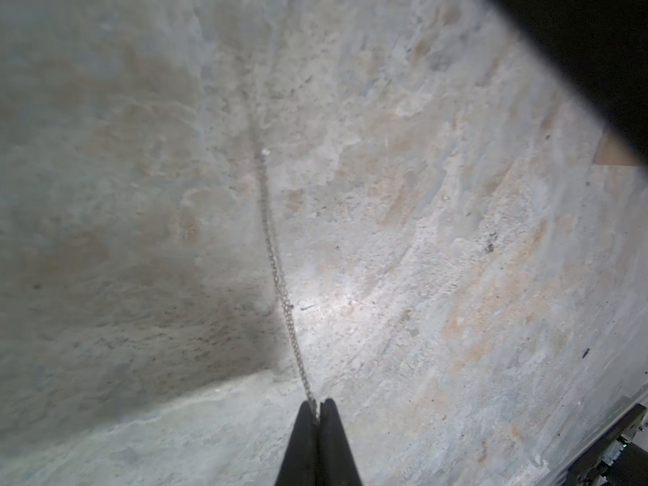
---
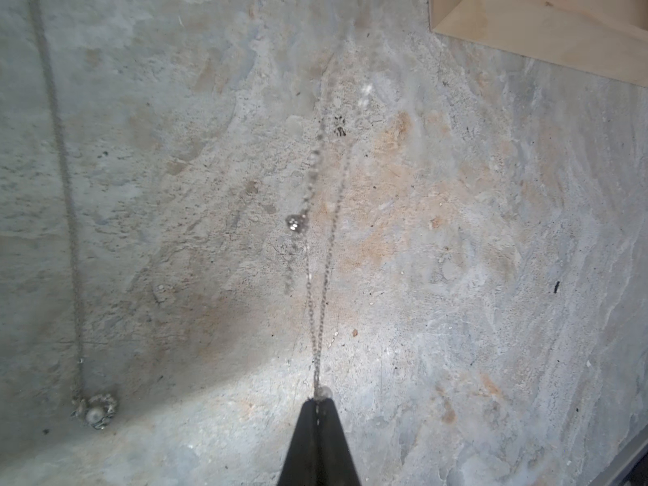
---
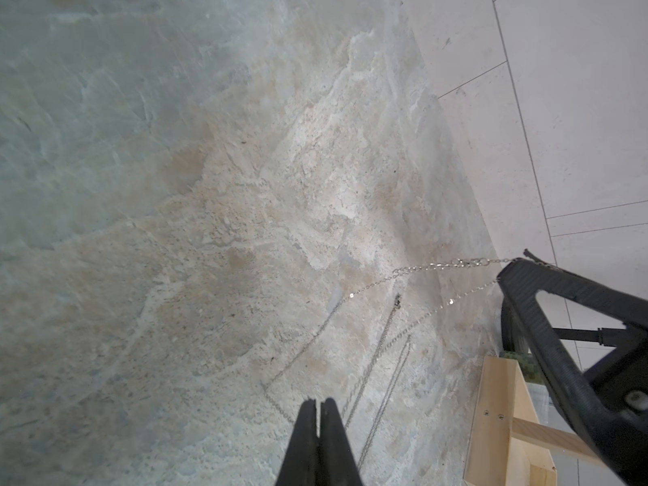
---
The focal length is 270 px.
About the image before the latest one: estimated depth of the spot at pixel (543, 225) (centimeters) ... 23.0
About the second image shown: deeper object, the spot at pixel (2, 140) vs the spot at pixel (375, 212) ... spot at pixel (375, 212)
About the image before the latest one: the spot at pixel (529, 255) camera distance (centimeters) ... 22.1
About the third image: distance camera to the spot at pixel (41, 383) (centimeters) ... 8.1
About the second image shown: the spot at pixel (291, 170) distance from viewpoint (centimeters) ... 14.6
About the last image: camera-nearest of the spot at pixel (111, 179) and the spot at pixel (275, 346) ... spot at pixel (111, 179)
